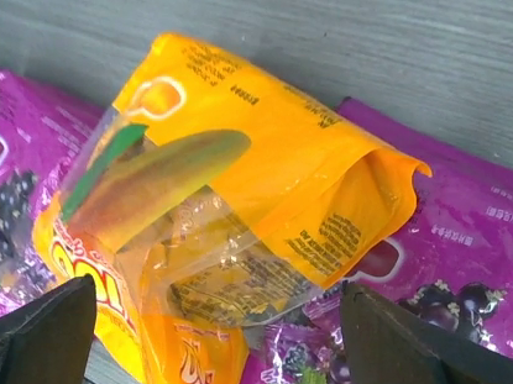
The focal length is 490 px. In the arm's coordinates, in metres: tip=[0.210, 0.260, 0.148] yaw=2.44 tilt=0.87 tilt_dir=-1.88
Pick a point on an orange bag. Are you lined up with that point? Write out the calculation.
Orange bag: at (221, 210)
Where the gripper would land if it went straight down: (247, 277)
Gap right in the picture ≈ -0.006 m
Gap up in the picture ≈ 0.025 m
Picture right, in the arm's axes = (cos(yaw), sin(yaw)) = (cos(2.44), sin(2.44)) = (-0.764, 0.645)
Picture up, in the arm's axes = (-sin(yaw), cos(yaw)) = (-0.645, -0.764)
Move = gap right · picture right + gap up · picture up = -0.006 · (-0.764, 0.645) + 0.025 · (-0.645, -0.764) = (-0.012, -0.023) m
Goal = tip + move = (0.210, 0.260) + (-0.012, -0.023) = (0.198, 0.237) m
Length of the move = √((-0.012)² + (-0.023)²) = 0.026 m
Lined up (within 0.02 m)? 0.026 ≥ 0.02, so no
